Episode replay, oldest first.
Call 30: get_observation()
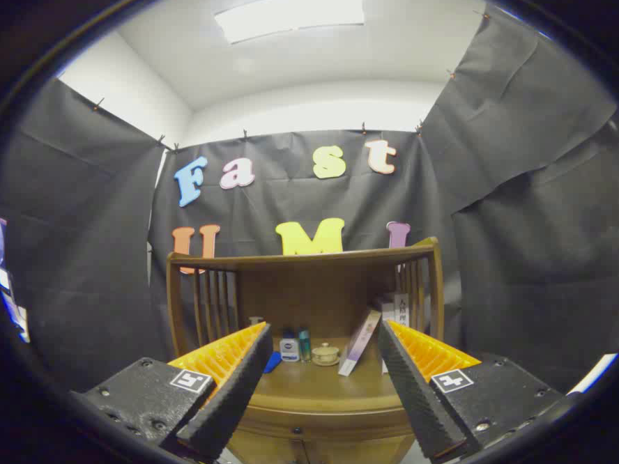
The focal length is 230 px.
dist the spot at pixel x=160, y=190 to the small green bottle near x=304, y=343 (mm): 1324
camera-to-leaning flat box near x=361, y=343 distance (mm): 494
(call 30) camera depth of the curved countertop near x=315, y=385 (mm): 443
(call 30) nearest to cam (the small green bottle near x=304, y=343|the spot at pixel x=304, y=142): small green bottle near x=304, y=343
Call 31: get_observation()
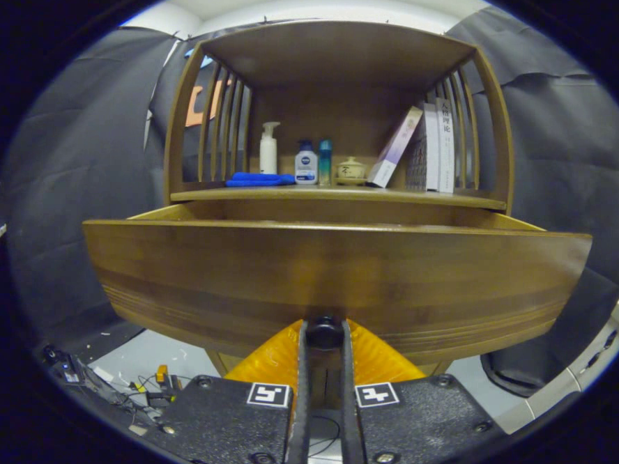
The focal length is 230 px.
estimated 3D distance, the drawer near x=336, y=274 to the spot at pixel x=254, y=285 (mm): 56
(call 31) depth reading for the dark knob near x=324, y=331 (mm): 122
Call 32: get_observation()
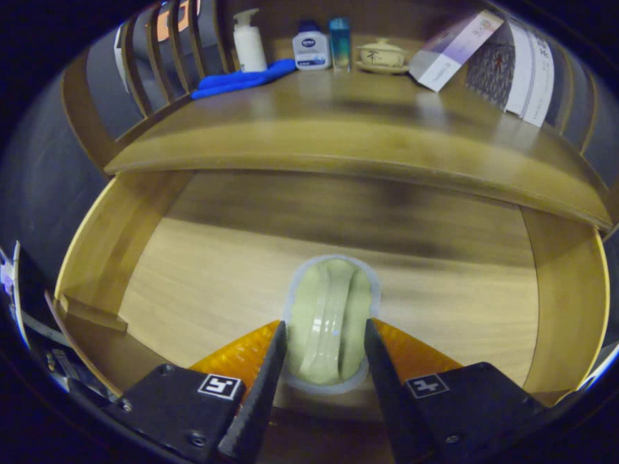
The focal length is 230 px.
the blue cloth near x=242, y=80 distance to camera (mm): 241
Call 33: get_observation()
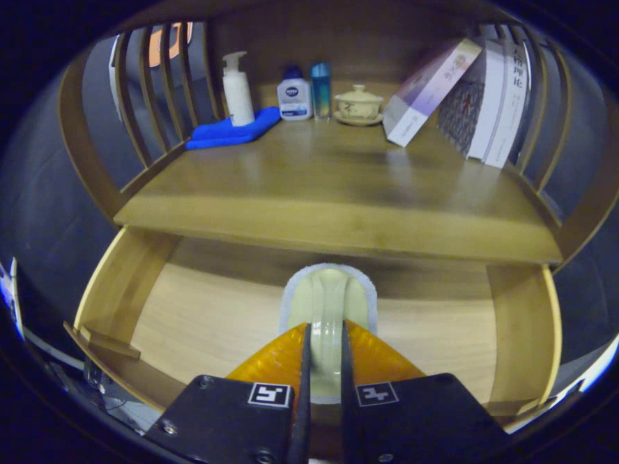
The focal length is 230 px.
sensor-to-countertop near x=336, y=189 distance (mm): 209
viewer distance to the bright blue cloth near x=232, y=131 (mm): 311
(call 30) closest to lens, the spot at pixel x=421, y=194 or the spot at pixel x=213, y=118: spot at pixel x=421, y=194
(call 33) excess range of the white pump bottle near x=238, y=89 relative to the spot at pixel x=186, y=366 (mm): 108
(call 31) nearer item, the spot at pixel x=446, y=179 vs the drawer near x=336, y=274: drawer near x=336, y=274
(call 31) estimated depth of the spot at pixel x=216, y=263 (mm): 144
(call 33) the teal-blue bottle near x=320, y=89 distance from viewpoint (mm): 324
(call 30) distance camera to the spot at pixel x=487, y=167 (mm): 654
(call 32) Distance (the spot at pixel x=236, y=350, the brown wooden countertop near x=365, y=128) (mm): 171
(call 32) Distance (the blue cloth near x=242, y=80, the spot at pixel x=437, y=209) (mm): 333
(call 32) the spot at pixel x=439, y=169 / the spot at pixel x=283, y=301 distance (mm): 168
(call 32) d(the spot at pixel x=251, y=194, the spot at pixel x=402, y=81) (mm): 278
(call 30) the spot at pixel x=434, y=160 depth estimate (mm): 1134
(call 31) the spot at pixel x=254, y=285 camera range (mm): 145
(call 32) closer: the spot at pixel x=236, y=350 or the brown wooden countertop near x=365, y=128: spot at pixel x=236, y=350
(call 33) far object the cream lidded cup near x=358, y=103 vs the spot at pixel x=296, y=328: cream lidded cup near x=358, y=103
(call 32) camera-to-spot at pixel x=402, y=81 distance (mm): 222
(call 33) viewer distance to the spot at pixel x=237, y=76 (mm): 280
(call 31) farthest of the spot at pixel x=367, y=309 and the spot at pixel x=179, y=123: spot at pixel x=179, y=123
